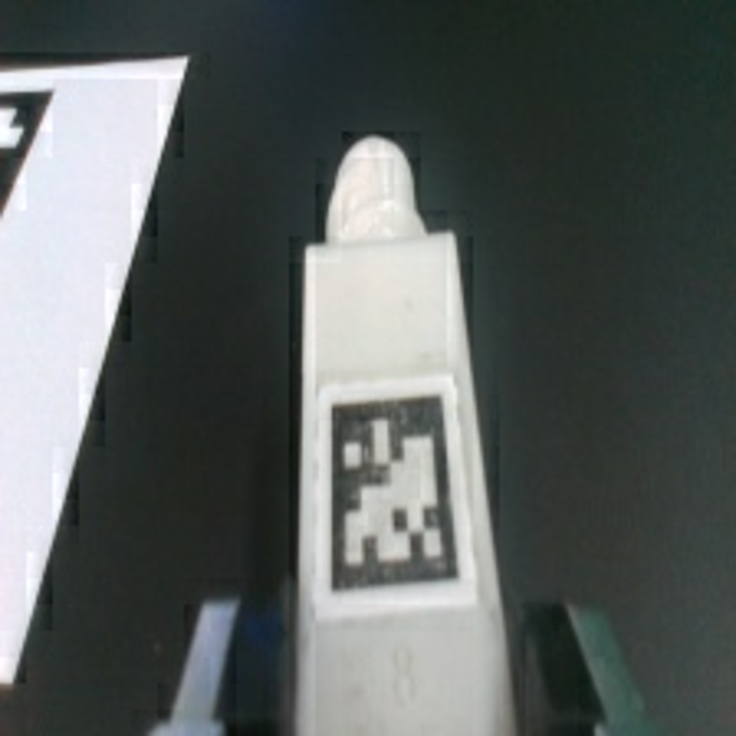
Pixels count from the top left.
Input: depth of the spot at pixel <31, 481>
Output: By my estimate, the spot at pixel <31, 481> is 5.1 inches from the camera.
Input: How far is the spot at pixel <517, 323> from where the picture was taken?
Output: The depth at the spot at pixel <517, 323> is 5.3 inches.
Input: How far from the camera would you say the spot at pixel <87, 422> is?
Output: Along the camera's viewing axis, the spot at pixel <87, 422> is 5.3 inches out.
